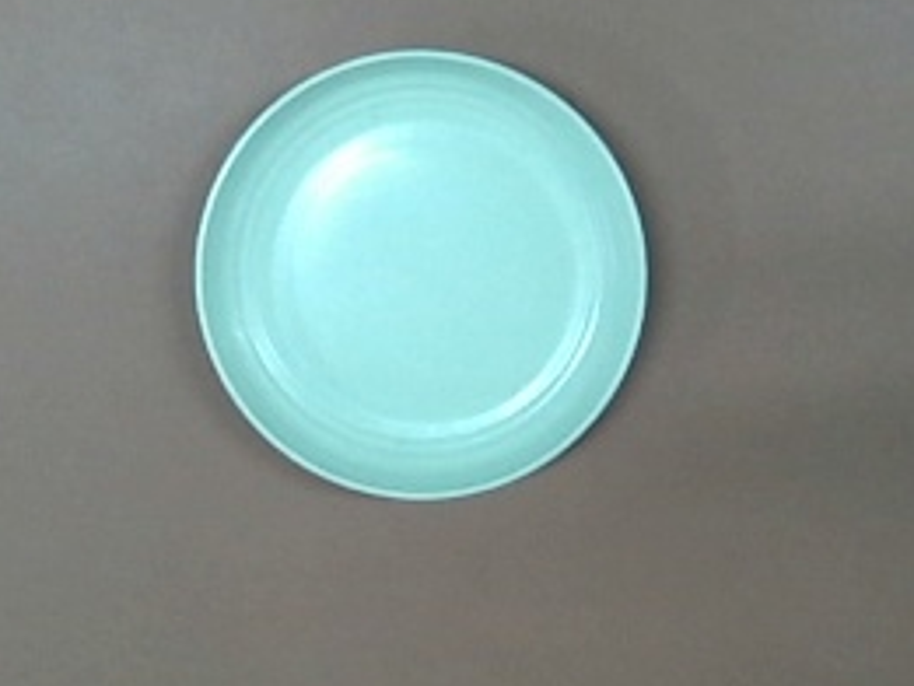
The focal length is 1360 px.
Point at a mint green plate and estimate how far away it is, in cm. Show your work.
Location: (421, 229)
Opposite edges: (197, 274), (646, 274)
Size in pixels = 646 - 197 = 449 px
Real size ≈ 19.8 cm
Depth = focal length · real size / size in pixels = 1360 · 19.8 / 449 = 60.0 cm
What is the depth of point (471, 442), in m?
0.62
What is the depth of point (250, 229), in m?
0.61
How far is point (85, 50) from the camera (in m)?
0.62
